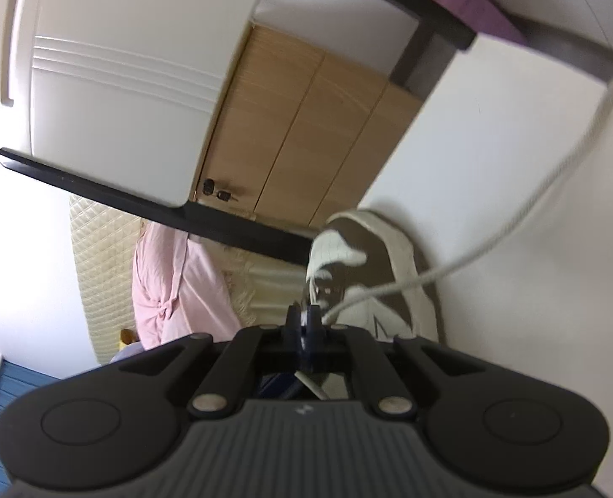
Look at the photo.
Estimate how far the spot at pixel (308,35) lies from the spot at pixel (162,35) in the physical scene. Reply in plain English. Around 80 cm.
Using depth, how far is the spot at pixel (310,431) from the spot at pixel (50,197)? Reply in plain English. ~148 cm
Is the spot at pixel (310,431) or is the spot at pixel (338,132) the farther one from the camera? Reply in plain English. The spot at pixel (338,132).
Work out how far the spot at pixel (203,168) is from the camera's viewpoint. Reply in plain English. Maybe 64 cm.
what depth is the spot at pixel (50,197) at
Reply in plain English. The spot at pixel (50,197) sits about 101 cm away.
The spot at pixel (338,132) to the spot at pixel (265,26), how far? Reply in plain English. 27 cm
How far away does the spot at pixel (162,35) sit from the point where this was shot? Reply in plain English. 21 cm or so.
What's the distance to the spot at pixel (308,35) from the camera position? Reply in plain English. 83 cm, roughly.
